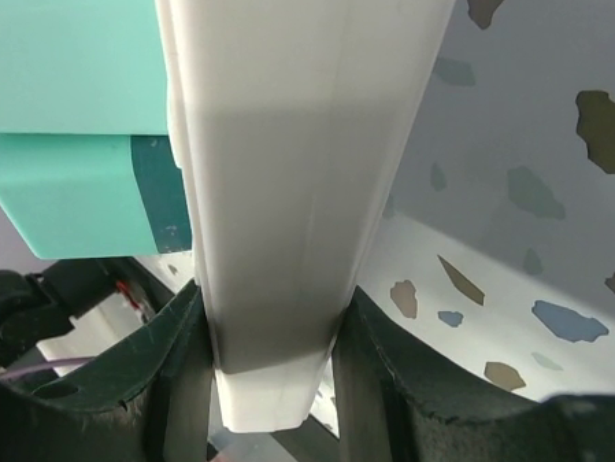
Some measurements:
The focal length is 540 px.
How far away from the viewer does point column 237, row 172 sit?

7.7 cm

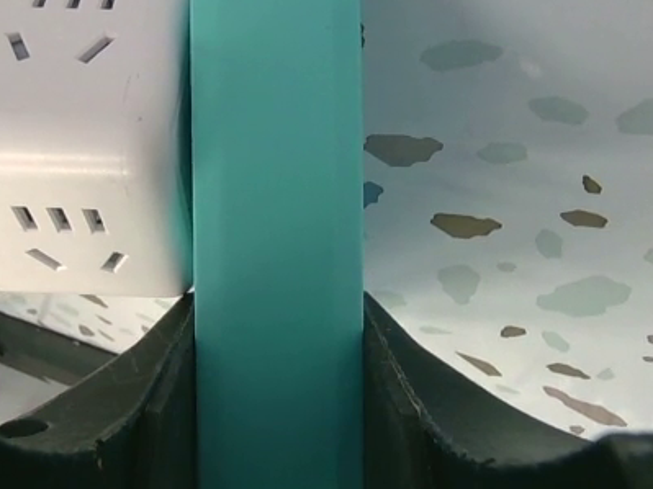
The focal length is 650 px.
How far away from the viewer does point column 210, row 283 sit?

11.2 cm

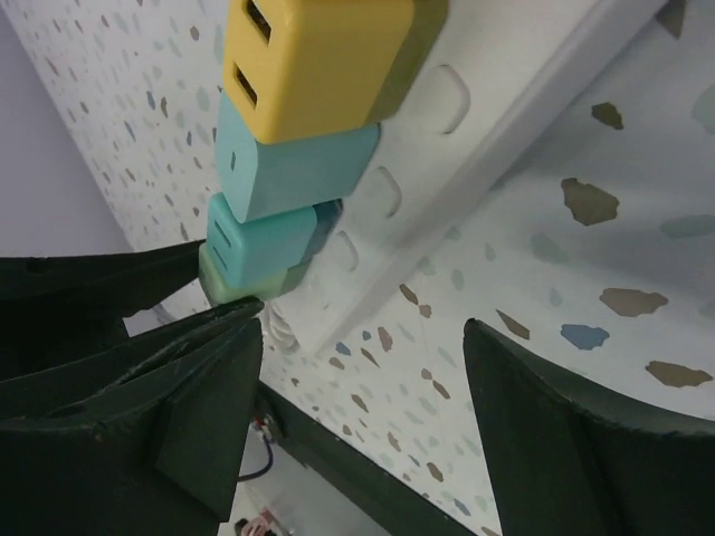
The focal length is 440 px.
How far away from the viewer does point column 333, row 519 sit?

61.3 cm

